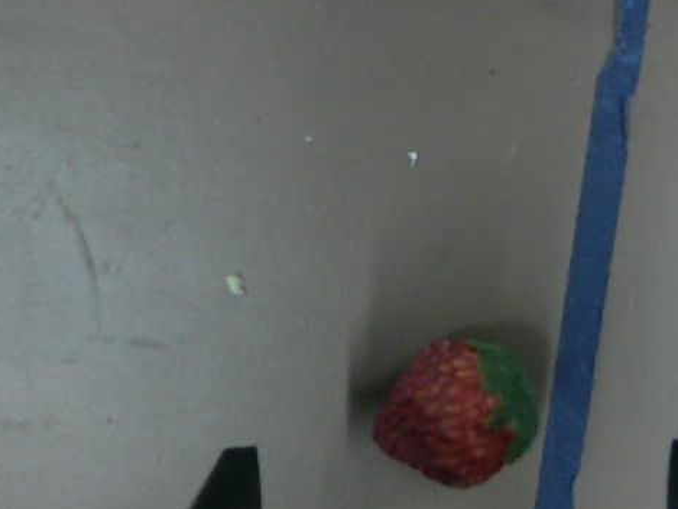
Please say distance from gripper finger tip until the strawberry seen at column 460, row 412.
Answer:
roughly 0.018 m
